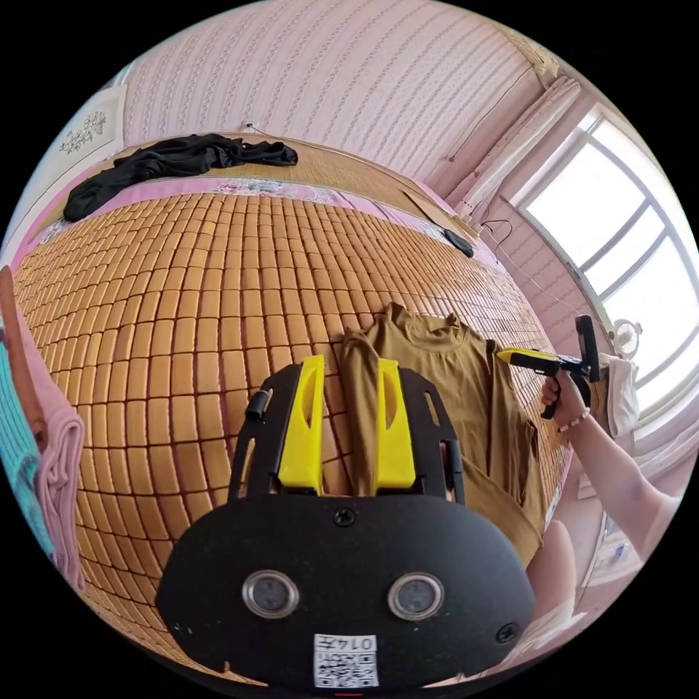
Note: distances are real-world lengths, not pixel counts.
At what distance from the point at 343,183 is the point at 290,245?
457 mm

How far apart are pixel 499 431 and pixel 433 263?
15.35 inches

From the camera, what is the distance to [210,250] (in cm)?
21.1

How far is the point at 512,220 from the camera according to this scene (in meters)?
1.091

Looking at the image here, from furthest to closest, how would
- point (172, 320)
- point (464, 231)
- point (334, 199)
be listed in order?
point (464, 231) → point (334, 199) → point (172, 320)

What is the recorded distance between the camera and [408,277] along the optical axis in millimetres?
357

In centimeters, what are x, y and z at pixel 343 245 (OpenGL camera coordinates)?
(-1.5, 19.4, -32.4)

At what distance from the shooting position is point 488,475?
222 millimetres

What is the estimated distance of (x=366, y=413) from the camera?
0.654 ft

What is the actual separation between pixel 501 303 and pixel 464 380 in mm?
477

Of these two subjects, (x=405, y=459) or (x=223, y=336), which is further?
(x=223, y=336)

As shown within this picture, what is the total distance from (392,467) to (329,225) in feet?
1.316

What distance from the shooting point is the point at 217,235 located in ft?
0.746

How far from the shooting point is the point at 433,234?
58.5cm

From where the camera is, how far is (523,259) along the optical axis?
1122mm

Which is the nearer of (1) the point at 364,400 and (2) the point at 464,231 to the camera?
(1) the point at 364,400

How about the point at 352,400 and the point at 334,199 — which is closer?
the point at 352,400

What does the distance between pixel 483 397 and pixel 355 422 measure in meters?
0.238

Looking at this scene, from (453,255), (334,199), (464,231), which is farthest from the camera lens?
(464,231)

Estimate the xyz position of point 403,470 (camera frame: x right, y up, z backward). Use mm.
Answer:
(18, -39, -63)

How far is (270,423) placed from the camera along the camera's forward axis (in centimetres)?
7.8

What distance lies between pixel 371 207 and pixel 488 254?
78.9 cm

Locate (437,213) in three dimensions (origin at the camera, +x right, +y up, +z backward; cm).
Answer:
(41.6, 69.0, -79.5)
